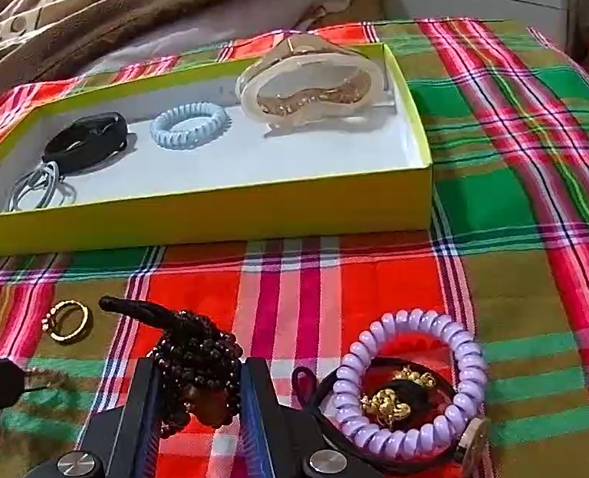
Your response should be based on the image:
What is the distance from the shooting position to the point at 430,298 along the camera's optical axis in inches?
7.08

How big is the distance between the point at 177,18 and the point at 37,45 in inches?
8.04

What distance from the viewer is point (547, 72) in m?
0.30

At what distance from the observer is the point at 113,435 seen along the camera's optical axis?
7.9 centimetres

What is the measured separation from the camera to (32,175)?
28.6cm

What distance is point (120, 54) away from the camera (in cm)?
57.4

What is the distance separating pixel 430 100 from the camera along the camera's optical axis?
0.963 feet

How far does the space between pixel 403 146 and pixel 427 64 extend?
119mm

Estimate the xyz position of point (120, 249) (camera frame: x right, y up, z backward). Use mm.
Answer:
(-87, -5, -228)

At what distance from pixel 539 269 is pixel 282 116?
0.17 metres

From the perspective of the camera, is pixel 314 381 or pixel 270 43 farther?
pixel 270 43

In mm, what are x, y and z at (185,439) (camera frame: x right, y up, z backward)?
(-36, -69, -150)

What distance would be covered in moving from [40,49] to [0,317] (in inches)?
19.92

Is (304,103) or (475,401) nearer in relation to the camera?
(475,401)

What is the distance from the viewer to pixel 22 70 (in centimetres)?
53.4

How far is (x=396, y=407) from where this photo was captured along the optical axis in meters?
0.14

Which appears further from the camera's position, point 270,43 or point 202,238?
point 270,43

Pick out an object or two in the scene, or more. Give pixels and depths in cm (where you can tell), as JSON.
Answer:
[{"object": "dark beaded bracelet", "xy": [195, 357]}, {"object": "gold ring", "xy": [67, 320]}, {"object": "yellow-green box", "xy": [199, 219], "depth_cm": 21.0}, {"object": "purple coil tie", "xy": [410, 391]}, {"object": "brown blanket", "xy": [61, 8]}]
